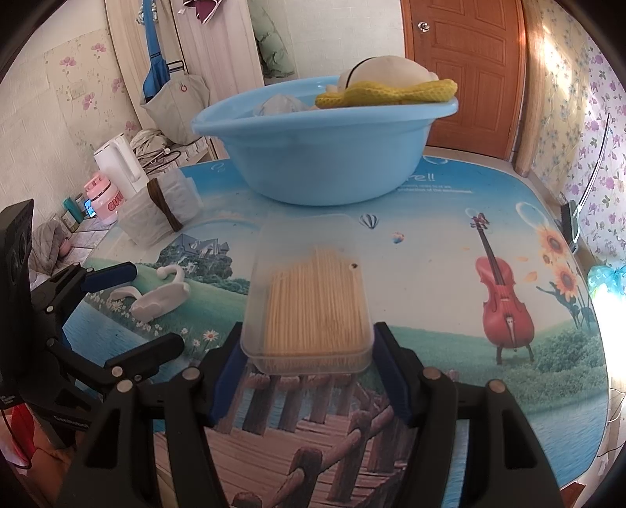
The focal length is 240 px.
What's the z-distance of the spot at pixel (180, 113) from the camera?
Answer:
~71.2 centimetres.
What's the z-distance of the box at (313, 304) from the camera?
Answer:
~13.7 centimetres.
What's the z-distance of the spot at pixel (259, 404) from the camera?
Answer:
~10.8 centimetres.
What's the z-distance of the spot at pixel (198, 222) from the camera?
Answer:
~22.4 centimetres.
